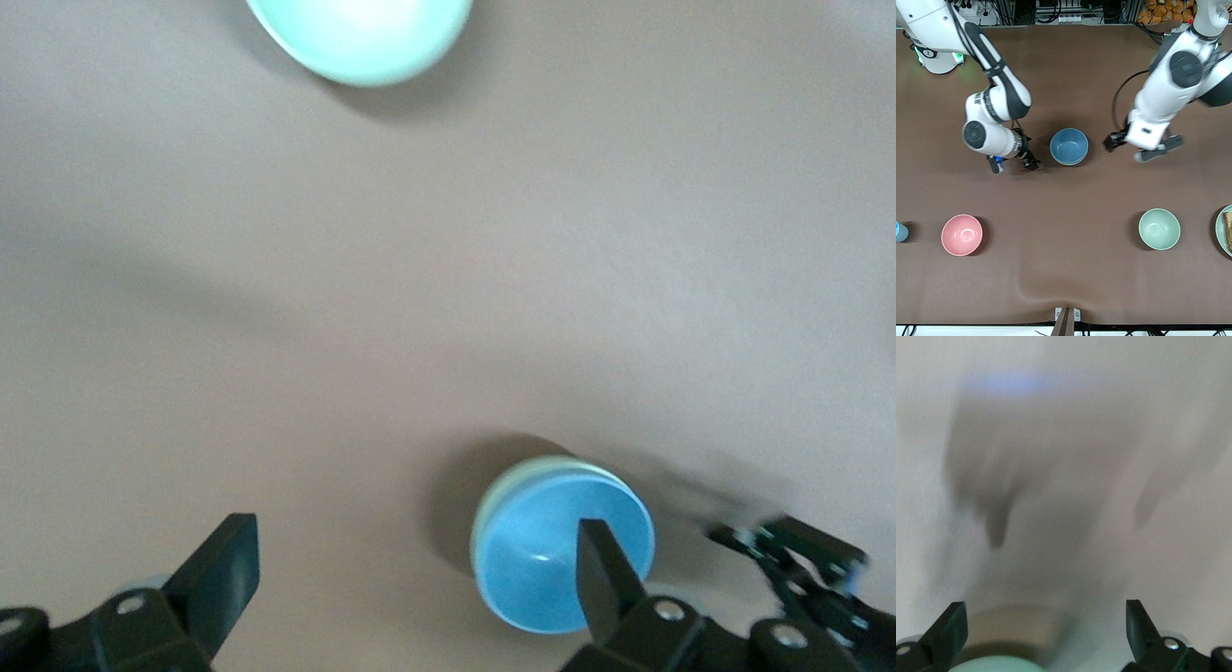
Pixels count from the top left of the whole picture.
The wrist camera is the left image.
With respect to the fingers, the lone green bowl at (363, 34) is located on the left.
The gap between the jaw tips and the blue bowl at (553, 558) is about 12.8 inches.
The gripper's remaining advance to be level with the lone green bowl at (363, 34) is 8.3 inches.
